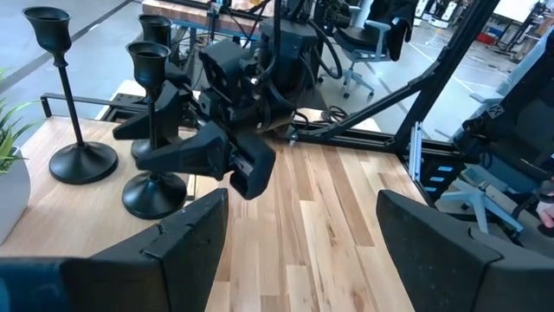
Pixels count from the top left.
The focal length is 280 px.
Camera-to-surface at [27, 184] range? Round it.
The range from the camera to the surface at [27, 184] is 0.26 m.
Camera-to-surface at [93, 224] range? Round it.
The range from the camera to the surface at [93, 224] is 0.28 m.
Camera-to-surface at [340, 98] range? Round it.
The range from the camera to the surface at [340, 98] is 3.30 m.
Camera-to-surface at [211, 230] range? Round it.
The range from the camera to the surface at [211, 230] is 0.09 m.
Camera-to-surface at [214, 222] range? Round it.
The range from the camera to the surface at [214, 222] is 0.09 m.
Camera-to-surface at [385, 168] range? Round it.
The range from the camera to the surface at [385, 168] is 0.75 m.
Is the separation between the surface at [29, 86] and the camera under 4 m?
Yes.
